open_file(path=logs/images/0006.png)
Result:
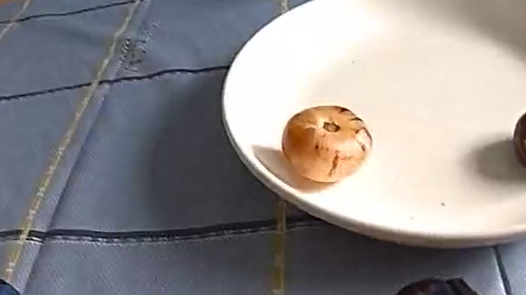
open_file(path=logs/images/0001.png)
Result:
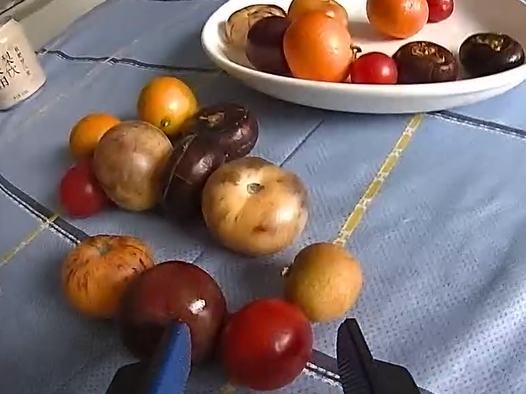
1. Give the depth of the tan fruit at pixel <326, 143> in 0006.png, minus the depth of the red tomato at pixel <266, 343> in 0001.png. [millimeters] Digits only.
139
